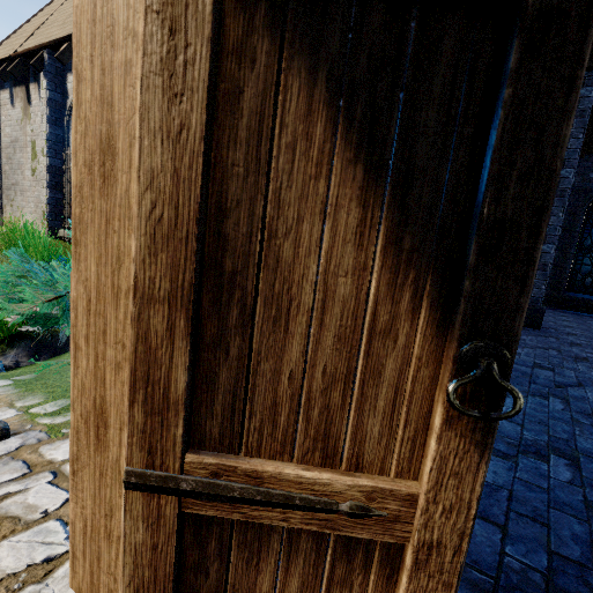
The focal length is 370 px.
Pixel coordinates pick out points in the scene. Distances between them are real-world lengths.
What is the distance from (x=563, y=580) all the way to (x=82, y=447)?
1.97m

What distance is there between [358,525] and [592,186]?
17.5 meters

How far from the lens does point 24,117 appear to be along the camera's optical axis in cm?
1394

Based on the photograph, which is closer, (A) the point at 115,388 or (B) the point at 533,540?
(A) the point at 115,388

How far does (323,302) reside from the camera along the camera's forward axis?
81 centimetres

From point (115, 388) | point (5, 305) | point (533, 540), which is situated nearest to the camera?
point (115, 388)

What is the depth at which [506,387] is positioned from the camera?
0.72m

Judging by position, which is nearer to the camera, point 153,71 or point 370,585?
point 153,71

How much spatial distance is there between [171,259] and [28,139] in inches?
664

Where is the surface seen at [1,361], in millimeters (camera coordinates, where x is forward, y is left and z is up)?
(4101, 3137, -711)

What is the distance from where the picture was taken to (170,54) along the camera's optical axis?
743 mm

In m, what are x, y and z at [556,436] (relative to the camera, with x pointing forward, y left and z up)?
(2.82, -2.11, -1.14)

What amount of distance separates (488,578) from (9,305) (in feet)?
9.03

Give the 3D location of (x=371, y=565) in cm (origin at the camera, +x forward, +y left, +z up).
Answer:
(89, -19, -68)

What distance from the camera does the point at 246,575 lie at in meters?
0.93

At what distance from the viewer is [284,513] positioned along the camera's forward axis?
2.81 feet

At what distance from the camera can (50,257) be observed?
7836 millimetres

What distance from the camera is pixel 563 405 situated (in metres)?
3.55

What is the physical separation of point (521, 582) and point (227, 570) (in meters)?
1.32

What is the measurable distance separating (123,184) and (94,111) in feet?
0.74

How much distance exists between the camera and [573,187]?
45.6 feet

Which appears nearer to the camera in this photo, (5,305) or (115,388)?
(115,388)

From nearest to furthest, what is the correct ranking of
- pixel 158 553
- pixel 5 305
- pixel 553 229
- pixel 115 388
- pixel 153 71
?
1. pixel 153 71
2. pixel 158 553
3. pixel 115 388
4. pixel 5 305
5. pixel 553 229
